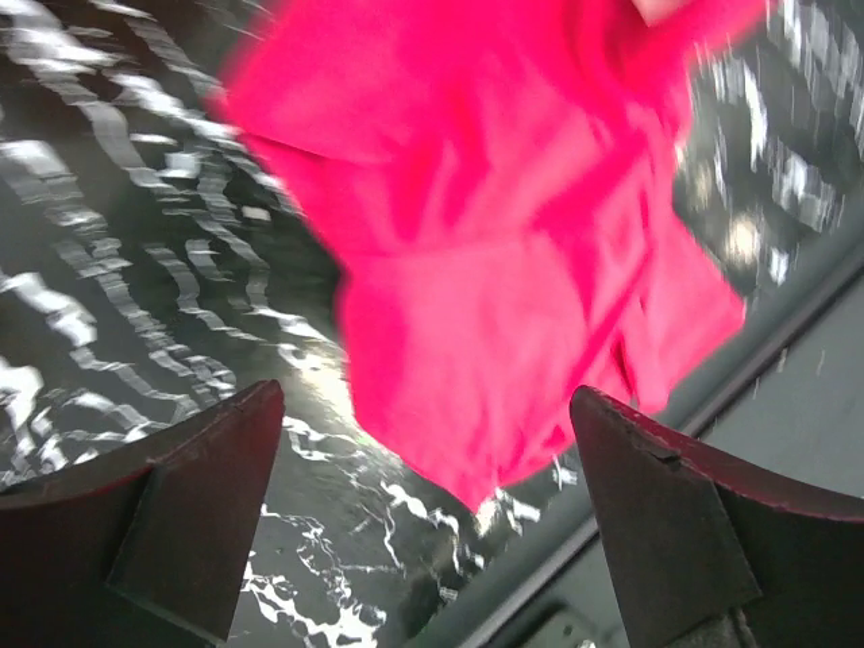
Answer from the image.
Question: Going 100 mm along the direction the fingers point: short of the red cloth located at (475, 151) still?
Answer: Yes

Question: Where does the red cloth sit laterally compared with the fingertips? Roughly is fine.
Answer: Right 23 mm

